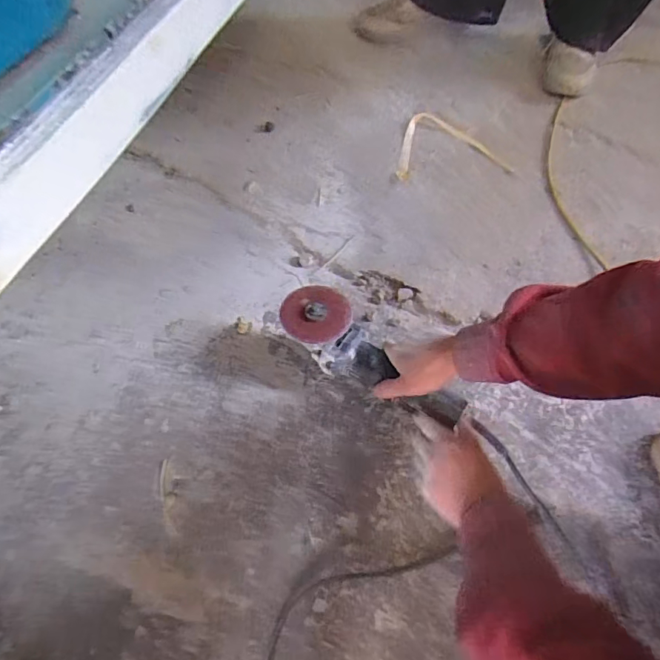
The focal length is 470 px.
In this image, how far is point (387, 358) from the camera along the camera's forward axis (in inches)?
24.64

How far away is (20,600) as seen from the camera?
54.0 cm

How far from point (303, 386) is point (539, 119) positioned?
788 mm

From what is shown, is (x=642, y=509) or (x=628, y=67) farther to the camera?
(x=628, y=67)

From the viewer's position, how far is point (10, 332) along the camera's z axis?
72.7cm

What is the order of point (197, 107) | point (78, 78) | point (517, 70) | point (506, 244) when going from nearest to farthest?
point (78, 78)
point (506, 244)
point (197, 107)
point (517, 70)

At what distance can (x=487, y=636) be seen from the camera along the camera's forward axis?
13.34 inches

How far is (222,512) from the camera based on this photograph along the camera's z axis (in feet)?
1.93

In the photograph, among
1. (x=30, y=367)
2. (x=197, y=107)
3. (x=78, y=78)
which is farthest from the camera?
(x=197, y=107)

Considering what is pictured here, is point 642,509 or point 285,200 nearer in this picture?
point 642,509

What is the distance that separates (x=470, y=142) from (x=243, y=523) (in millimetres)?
810

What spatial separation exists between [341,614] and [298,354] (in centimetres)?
34.4

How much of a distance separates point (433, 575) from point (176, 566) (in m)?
0.30

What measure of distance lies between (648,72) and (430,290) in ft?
2.56

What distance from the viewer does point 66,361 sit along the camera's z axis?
70.4 cm

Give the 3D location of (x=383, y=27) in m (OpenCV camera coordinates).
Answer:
(0.121, -0.685, 1.074)

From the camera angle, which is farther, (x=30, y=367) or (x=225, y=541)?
(x=30, y=367)

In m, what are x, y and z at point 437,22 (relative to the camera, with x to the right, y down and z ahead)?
(0.249, -0.711, 1.095)

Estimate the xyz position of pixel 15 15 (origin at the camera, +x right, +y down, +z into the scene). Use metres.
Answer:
(-0.206, -0.206, 0.319)

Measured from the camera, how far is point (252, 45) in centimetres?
115.5

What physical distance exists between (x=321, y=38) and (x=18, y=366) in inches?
40.42

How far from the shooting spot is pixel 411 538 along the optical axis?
574mm

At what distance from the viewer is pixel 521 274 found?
0.79 metres
